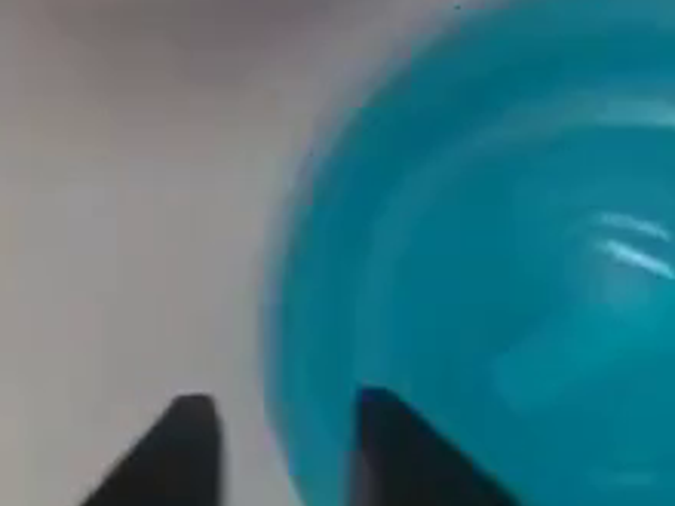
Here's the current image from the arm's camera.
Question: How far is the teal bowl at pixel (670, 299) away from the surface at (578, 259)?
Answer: 0.7 in

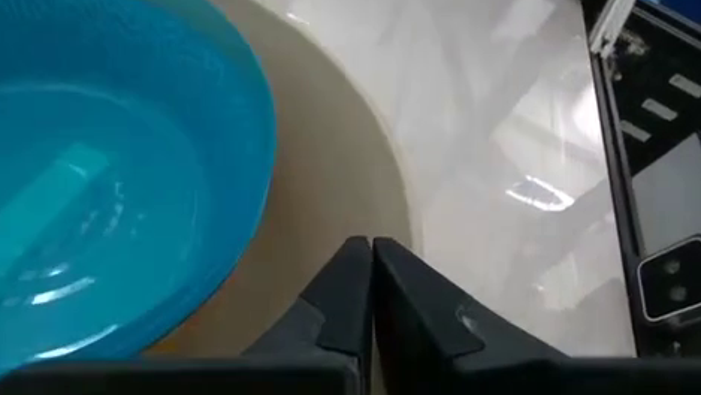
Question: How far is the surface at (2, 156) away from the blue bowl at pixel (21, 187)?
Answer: 0.5 in

